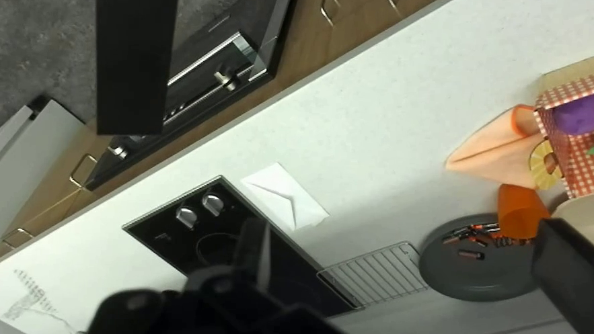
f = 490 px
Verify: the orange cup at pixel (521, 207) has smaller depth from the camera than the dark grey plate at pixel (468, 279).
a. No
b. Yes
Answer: b.
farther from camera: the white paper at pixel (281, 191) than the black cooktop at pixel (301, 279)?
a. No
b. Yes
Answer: a.
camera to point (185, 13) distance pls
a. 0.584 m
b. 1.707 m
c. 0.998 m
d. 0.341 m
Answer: b.
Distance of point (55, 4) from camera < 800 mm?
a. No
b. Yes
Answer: a.
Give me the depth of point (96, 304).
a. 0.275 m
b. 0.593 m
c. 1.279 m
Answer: c.
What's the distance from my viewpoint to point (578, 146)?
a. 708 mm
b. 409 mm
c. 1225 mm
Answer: a.
